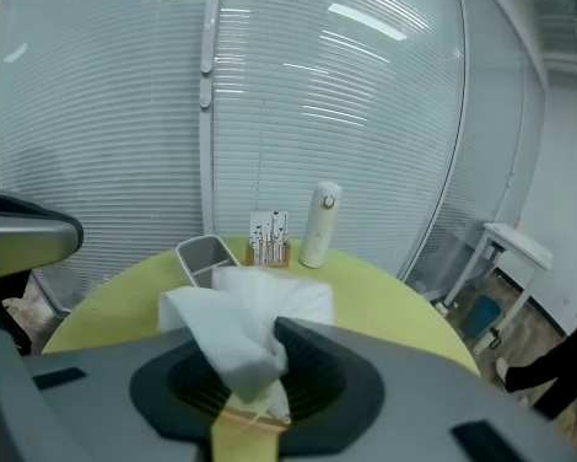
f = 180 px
**What's the spatial distance between the surface at (373, 183) and the surface at (249, 121)? In inches, please. Use a full sentence.**
The vector from the surface at (373, 183) to the surface at (249, 121) has a length of 19.7 inches.

**What's the z-distance of the surface at (329, 331) from the camera? In inches, please. Use a full sentence.**
The camera is separated from the surface at (329, 331) by 3.5 inches.

**From the blinds @ (236, 101), how far is the surface at (306, 365)? In inches, please. Use a full sentence.**
As the crow flies, the blinds @ (236, 101) to the surface at (306, 365) is 22.9 inches.

**The blinds @ (236, 101) — depth? In inches, please. Use a full sentence.**
The z-distance from the camera to the blinds @ (236, 101) is 17.3 inches.

**Which one is more distant from the lens: the surface at (422, 318) or the surface at (301, 326)? Use a full sentence.**
For the surface at (422, 318) versus the surface at (301, 326), the deeper object is the surface at (422, 318).

**What's the camera-distance offset of the surface at (373, 183) beyond the surface at (249, 121)? In inches, please. Use a full sentence.**
The offset in depth of the surface at (373, 183) relative to the surface at (249, 121) is 8.0 inches.

**Check whether the surface at (306, 365) lies at a greater depth than the surface at (91, 247).**
no

